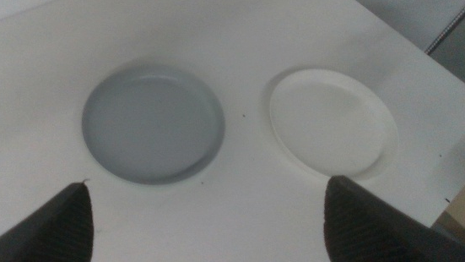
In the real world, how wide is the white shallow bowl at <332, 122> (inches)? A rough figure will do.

7 in.

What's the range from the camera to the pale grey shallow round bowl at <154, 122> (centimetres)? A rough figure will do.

53 cm.

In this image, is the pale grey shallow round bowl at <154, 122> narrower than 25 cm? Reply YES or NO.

YES.

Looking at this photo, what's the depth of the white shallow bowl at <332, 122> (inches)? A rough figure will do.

23 in.

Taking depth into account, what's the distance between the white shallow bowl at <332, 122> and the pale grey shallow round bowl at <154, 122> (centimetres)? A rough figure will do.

27 cm.

